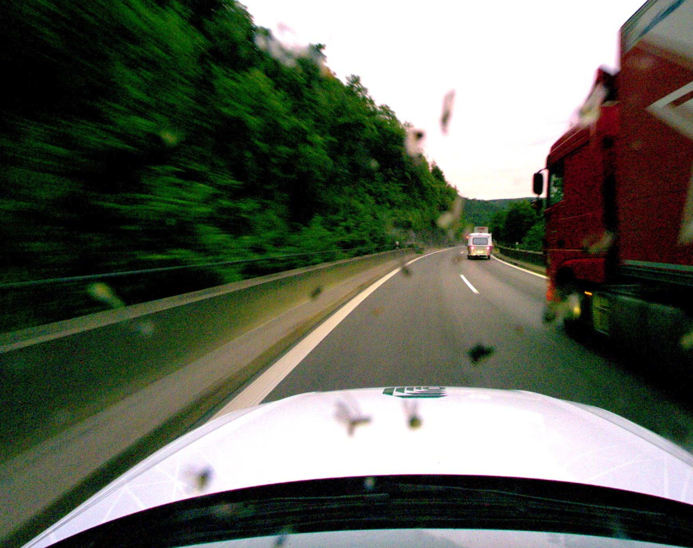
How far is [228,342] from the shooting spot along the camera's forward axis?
5724mm

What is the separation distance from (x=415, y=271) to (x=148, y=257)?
38.6ft

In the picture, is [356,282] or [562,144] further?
[356,282]

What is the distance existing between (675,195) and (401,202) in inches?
1963

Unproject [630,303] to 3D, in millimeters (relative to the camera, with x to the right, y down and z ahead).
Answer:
(3269, 353, 4014)

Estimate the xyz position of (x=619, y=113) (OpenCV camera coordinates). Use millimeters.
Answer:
(3246, -1878, 4002)

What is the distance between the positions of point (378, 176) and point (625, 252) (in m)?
47.4

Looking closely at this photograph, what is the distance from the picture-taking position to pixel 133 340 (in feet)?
13.2

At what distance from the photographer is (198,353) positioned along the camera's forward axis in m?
5.06

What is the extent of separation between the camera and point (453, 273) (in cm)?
1822

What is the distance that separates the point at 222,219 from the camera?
860 inches

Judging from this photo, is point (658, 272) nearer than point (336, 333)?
Yes

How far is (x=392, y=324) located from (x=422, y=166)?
5521 centimetres

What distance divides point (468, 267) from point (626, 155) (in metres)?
19.4

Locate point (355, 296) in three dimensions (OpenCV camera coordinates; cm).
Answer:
(32, 60, 1107)

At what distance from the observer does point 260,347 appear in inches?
212

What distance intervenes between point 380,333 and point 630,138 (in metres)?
4.54

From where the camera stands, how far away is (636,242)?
3924 millimetres

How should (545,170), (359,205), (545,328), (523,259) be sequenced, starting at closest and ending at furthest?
(545,170)
(545,328)
(523,259)
(359,205)

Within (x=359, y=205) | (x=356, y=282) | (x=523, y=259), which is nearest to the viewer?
(x=356, y=282)

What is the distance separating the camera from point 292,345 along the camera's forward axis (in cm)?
605

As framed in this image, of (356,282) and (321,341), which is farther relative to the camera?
(356,282)

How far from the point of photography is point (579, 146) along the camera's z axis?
507 centimetres
